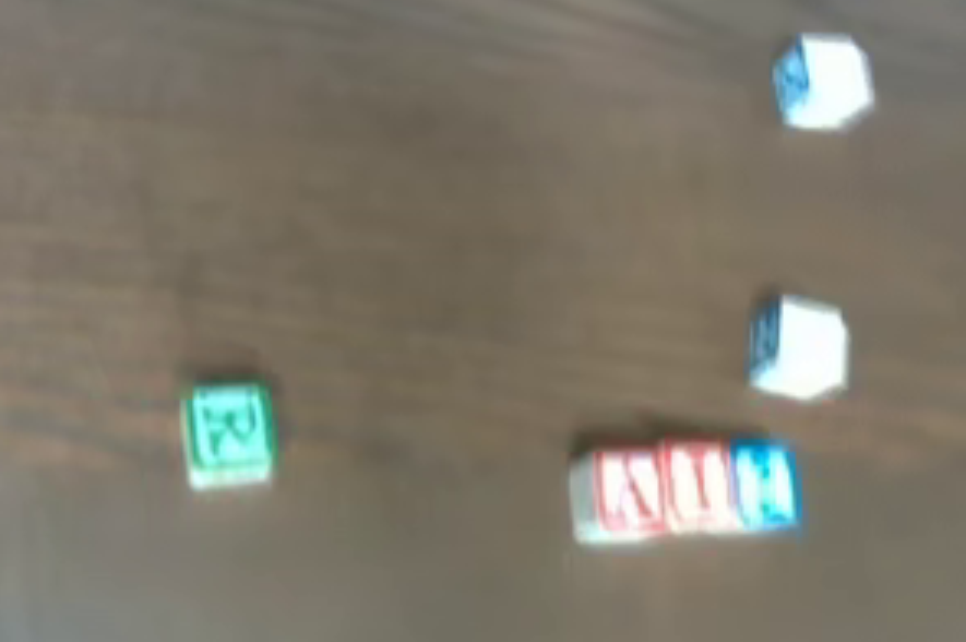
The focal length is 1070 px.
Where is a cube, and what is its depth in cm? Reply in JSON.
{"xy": [227, 411], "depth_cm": 38.8}
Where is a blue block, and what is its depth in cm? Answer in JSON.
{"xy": [764, 470], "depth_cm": 44.6}
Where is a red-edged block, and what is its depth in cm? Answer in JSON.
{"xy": [692, 460], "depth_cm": 43.7}
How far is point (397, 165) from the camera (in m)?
0.459
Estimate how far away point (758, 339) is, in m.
0.486
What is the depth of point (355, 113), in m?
0.459
